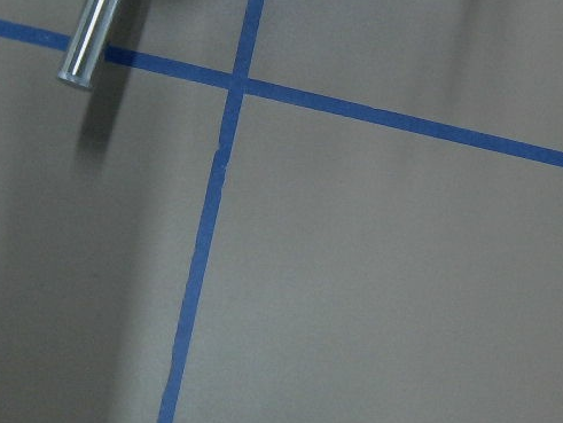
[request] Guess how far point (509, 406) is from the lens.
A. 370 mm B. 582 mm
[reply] A
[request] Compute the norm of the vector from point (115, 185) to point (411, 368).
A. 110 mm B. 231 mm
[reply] B
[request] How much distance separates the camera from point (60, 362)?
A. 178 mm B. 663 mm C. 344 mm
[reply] C
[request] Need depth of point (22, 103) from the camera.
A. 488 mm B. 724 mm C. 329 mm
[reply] C
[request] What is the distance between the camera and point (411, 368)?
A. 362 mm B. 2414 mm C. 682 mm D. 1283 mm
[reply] A
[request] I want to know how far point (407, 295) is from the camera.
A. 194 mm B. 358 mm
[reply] B
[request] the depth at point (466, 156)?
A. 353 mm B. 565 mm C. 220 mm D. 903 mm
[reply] A
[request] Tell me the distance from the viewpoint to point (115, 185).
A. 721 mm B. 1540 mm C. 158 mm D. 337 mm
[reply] D
